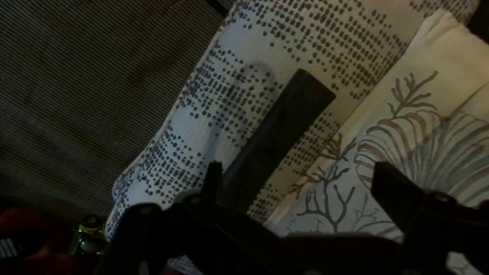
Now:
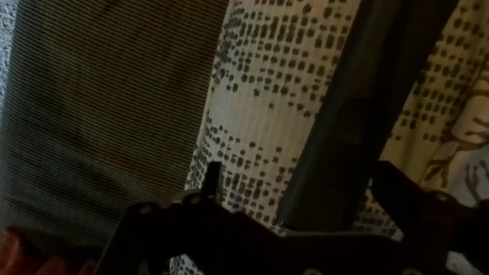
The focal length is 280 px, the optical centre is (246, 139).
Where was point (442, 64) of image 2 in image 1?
[310, 136]
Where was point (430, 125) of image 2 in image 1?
[297, 165]
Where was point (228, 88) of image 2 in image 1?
[191, 114]
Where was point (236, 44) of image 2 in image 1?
[203, 89]
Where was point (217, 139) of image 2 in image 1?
[175, 143]
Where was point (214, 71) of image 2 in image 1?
[181, 94]
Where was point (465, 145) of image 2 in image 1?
[311, 179]
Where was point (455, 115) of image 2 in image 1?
[311, 163]
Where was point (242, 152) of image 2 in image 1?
[191, 157]
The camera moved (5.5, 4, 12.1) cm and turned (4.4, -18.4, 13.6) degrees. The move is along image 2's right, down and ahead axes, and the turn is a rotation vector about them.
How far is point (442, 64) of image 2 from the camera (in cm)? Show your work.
Match in image 1: (310, 136)
Lens distortion: small
Corrected for the turn = (310, 136) rotated by (-4.4, 18.4, -13.6) degrees = (415, 130)
Shift in y = 130 - 64 = 66 px
Pixels from centre = 130 - 139 = -9 px
Depth = (focal length · move down - pixels from centre · move ahead) / shift = (280 · 4 - (-9) · 12.1) / 66 = (1120 - (-108.9)) / 66 = 1228.9 / 66 = 18.6 cm
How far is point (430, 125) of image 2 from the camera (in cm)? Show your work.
Match in image 1: (297, 165)
Lens distortion: small
Corrected for the turn = (297, 165) rotated by (-4.4, 18.4, -13.6) degrees = (408, 165)
Shift in y = 165 - 125 = 40 px
Pixels from centre = 165 - 139 = 26 px
Depth = (focal length · move down - pixels from centre · move ahead) / shift = (280 · 4 - 26 · 12.1) / 40 = (1120 - 314.6) / 40 = 805.4 / 40 = 20.1 cm
